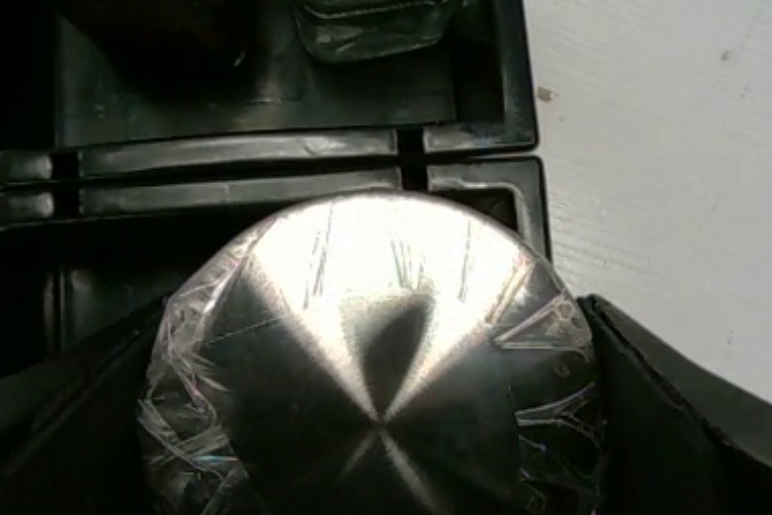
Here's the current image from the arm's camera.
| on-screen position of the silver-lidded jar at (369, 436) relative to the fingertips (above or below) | below |
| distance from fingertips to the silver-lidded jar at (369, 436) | 41 mm |
